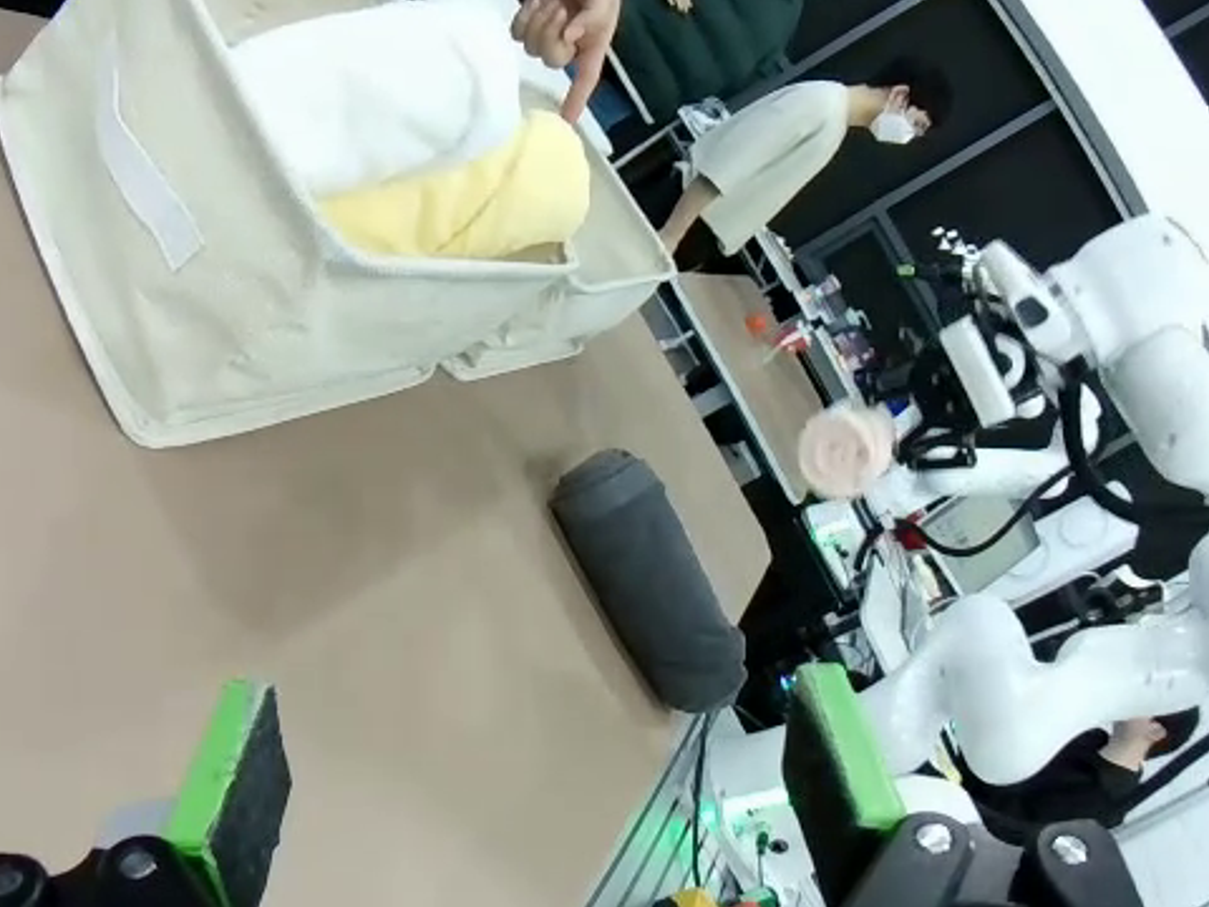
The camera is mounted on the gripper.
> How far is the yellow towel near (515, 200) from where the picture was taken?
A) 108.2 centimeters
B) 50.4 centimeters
B)
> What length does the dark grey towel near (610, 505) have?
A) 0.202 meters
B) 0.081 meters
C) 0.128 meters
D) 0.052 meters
A)
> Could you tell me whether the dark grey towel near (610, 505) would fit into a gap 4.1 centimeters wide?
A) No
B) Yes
A)
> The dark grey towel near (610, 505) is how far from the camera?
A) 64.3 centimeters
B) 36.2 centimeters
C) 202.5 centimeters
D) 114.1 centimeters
A)
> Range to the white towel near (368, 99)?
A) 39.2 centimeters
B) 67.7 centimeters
A)
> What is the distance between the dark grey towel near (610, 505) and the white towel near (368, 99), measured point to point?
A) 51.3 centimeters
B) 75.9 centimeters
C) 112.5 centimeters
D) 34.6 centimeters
D)
